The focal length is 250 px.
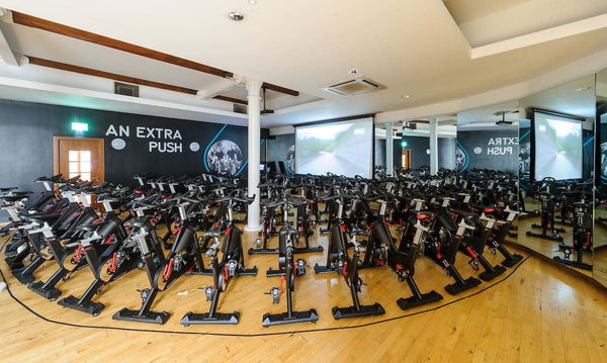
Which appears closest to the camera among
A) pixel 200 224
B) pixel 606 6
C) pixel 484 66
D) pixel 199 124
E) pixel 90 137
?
pixel 606 6

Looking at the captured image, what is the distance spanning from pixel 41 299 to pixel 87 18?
8.98 feet

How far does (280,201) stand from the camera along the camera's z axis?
302 cm

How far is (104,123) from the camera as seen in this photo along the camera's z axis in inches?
253

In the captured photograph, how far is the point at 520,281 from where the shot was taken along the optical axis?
287cm

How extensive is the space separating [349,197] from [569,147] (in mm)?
3180

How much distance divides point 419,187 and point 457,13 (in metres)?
3.59

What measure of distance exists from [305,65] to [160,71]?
324 centimetres

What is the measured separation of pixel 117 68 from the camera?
4660mm

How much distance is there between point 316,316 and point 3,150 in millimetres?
7495

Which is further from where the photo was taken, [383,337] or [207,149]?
[207,149]

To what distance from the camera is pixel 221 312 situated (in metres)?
2.19

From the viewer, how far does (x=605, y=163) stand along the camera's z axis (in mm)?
2654

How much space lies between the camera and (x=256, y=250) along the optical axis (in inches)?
144

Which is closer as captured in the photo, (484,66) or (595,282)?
(595,282)

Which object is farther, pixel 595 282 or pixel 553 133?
pixel 553 133

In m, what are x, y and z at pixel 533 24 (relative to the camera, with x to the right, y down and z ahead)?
(2.52, -1.72, 2.70)

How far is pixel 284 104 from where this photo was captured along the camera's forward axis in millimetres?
7090

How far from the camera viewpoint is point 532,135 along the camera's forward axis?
3844 mm

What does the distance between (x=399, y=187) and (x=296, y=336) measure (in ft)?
14.3

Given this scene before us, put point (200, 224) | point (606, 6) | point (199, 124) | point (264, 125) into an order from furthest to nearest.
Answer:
point (264, 125), point (199, 124), point (200, 224), point (606, 6)

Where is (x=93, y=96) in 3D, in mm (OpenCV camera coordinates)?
(-4214, -1706, 4945)

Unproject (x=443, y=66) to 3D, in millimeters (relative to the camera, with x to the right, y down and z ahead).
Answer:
(1881, -1548, 3307)
